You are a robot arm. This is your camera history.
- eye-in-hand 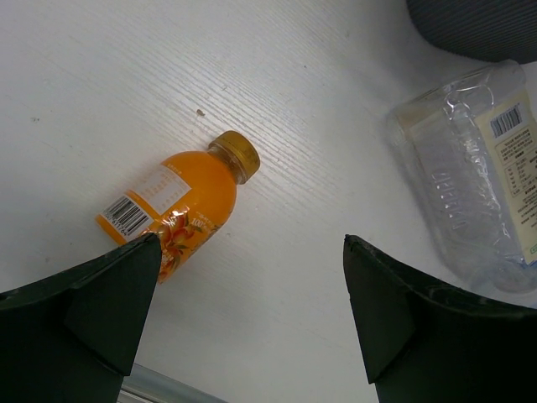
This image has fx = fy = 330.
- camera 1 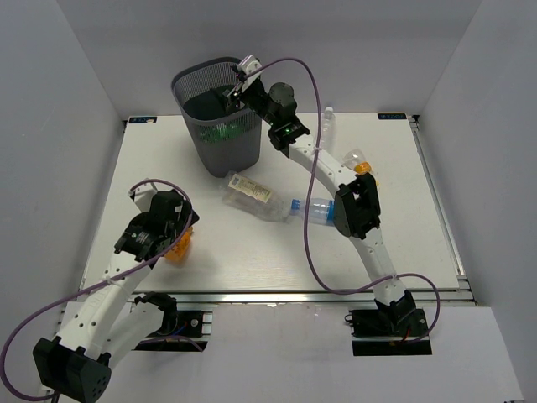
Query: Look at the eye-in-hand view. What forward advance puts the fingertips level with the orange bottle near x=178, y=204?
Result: about 4.9 cm
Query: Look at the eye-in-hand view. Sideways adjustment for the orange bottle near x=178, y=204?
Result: 4.8 cm left
